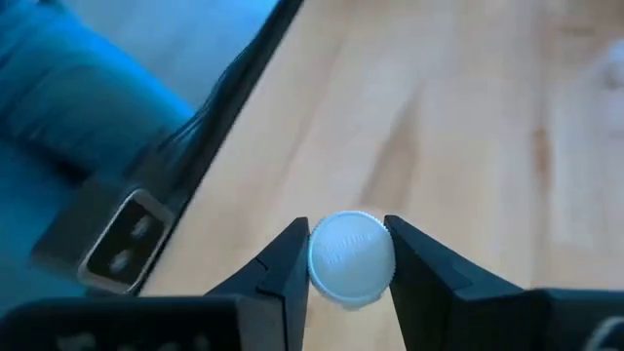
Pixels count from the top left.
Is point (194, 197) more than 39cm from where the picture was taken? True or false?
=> false
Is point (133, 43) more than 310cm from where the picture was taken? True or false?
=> false
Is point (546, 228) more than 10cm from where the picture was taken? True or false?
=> true
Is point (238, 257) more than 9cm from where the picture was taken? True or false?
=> true
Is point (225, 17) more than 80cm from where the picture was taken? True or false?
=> true
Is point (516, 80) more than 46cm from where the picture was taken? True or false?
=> false
